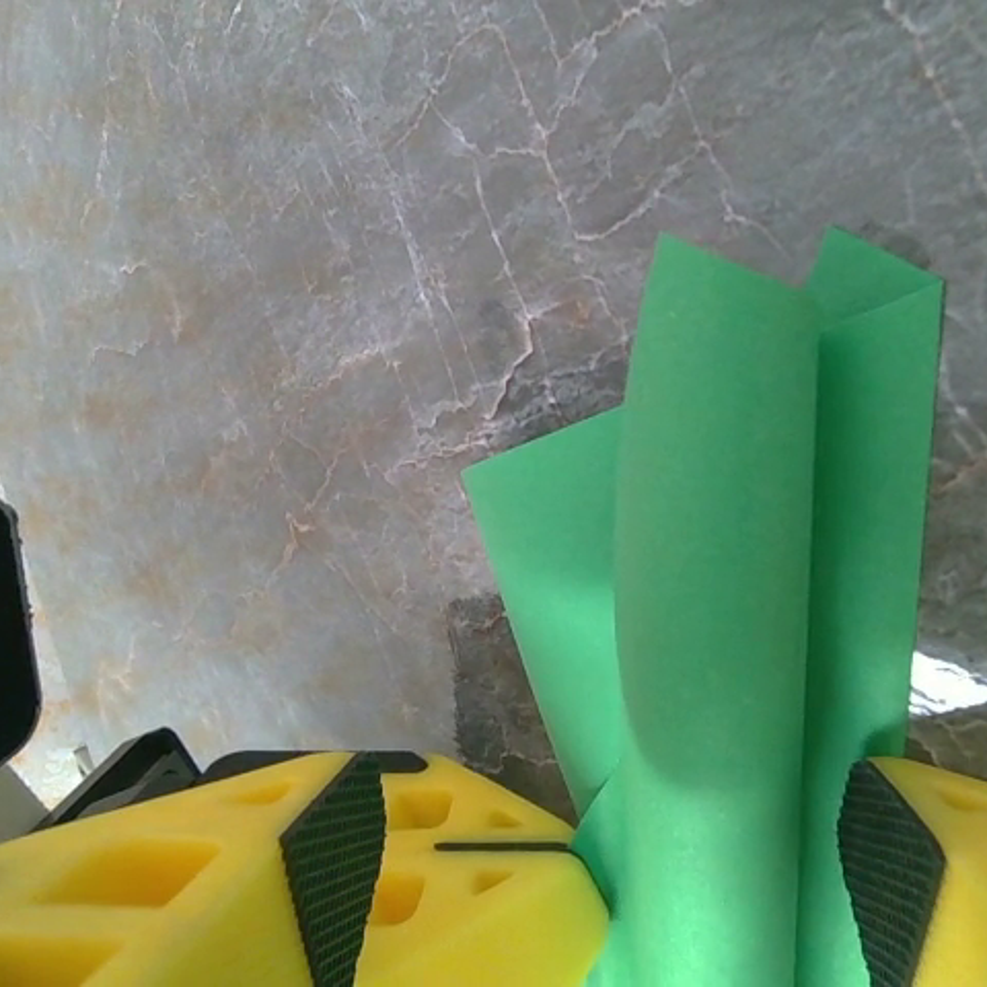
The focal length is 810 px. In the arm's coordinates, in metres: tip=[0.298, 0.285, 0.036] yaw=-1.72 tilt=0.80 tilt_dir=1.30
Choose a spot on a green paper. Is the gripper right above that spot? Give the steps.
Green paper: at (749, 619)
Going straight down, the gripper lands at: (628, 780)
Error right in the picture ≈ 0.012 m
Error up in the picture ≈ 0.025 m
Picture right, in the arm's axes = (cos(yaw), sin(yaw)) = (cos(-1.72), sin(-1.72)) = (-0.149, -0.989)
Picture up, in the arm's axes = (-sin(yaw), cos(yaw)) = (0.989, -0.149)
Move = error right · picture right + error up · picture up = 0.012 · (-0.149, -0.989) + 0.025 · (0.989, -0.149) = (0.023, -0.016) m
New position = tip + move = (0.298, 0.285) + (0.023, -0.016) = (0.321, 0.269) m
Length of the move = √(0.023² + (-0.016)²) = 0.028 m
Lined up (within 0.02 m)? 0.028 ≥ 0.02, so no
